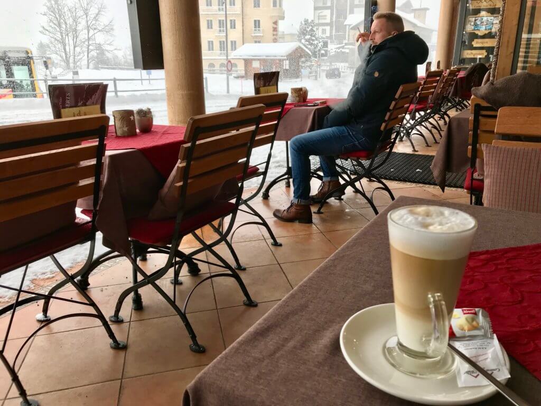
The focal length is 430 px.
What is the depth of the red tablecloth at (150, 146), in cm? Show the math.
Edge pixels: (106, 143), (183, 143)
Real size ≈ 33.2 cm
Size in the image = 183 - 106 = 77 px
Distance from the camera = focal length × real size / size in the image = 430 × 33.2 / 77 = 185.4 cm
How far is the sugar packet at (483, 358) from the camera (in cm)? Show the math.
Edge pixels: (455, 372), (507, 364)
Real size ≈ 5.1 cm
Size in the image = √((507 - 455)² + (372 - 364)²) = 53 px
Distance from the camera = focal length × real size / size in the image = 430 × 5.1 / 53 = 41.4 cm
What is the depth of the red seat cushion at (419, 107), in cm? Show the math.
Edge pixels: (408, 110), (433, 104)
Real size ≈ 33.0 cm
Size in the image = √((433 - 408)² + (110 - 104)²) = 26 px
Distance from the camera = focal length × real size / size in the image = 430 × 33.0 / 26 = 545.8 cm
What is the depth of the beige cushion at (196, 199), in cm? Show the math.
Edge pixels: (148, 215), (238, 186)
Real size ≈ 38.8 cm
Size in the image = √((238 - 148)² + (215 - 186)²) = 95 px
Distance from the camera = focal length × real size / size in the image = 430 × 38.8 / 95 = 175.6 cm
